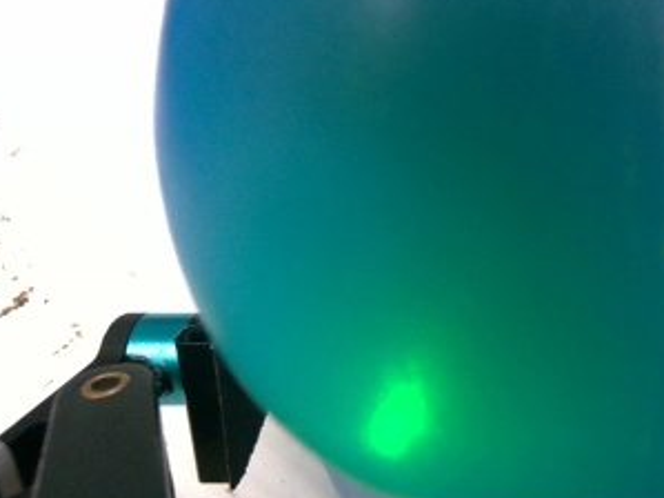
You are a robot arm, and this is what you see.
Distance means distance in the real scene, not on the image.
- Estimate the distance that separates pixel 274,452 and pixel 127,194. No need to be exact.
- around 0.15 meters
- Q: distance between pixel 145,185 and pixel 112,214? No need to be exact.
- around 0.02 meters
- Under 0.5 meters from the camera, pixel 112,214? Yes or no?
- yes
